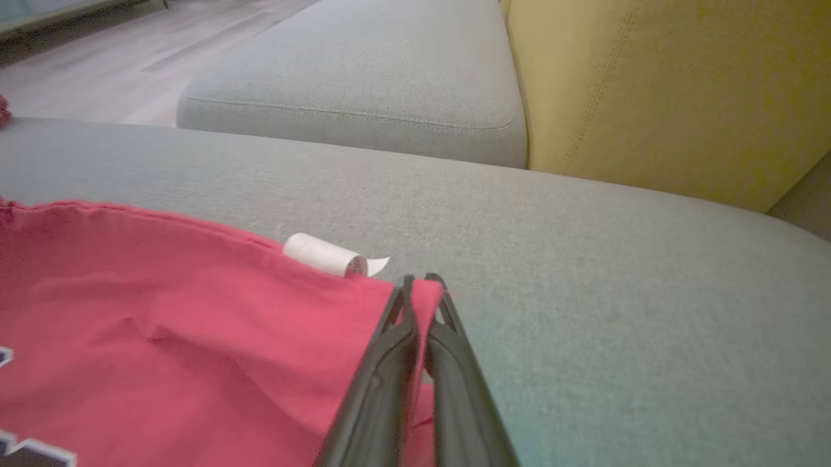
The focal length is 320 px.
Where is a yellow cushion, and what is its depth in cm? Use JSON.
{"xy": [676, 88], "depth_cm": 31.1}
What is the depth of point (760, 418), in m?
0.149
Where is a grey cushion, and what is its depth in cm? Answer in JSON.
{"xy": [376, 73], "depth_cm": 48.2}
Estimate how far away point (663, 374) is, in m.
0.161
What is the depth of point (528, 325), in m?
0.174
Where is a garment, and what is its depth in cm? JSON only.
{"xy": [186, 339], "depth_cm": 14.9}
